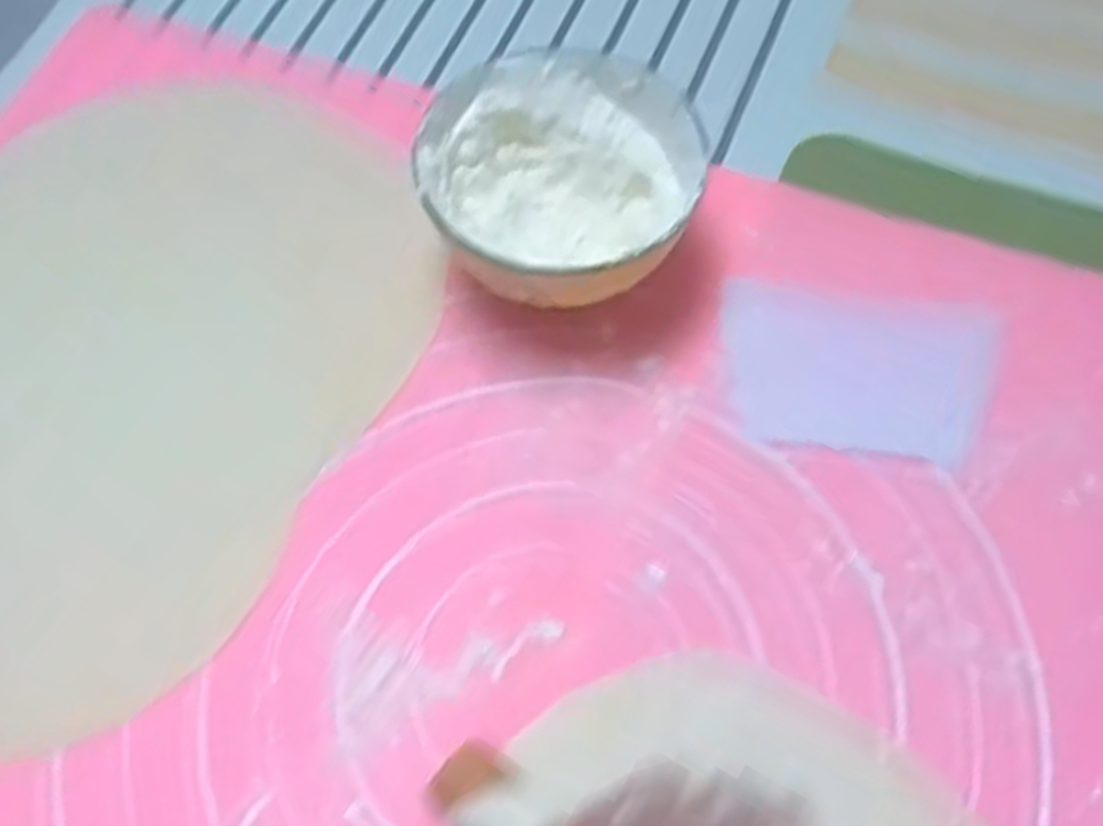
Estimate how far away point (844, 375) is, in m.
0.488
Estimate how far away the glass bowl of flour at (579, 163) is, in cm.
49.7
